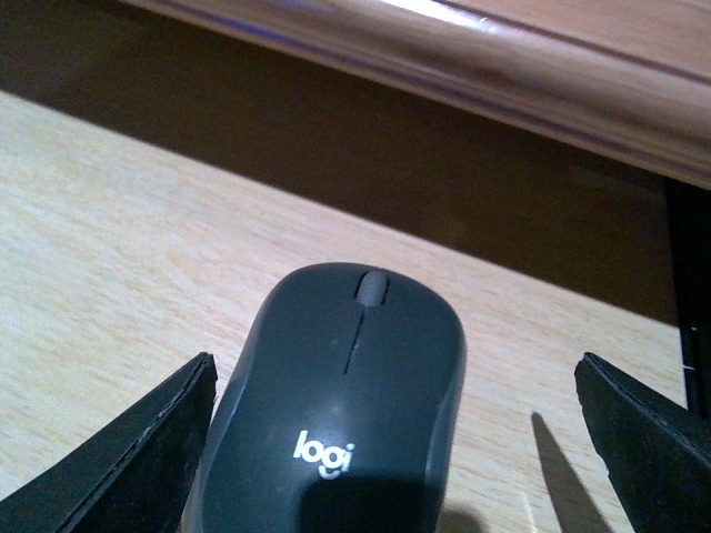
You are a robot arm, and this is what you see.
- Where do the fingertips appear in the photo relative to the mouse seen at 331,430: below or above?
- above
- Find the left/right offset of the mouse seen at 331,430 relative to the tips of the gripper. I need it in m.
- left 0.013m
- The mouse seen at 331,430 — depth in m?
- ~0.091m
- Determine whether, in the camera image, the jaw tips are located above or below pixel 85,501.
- above
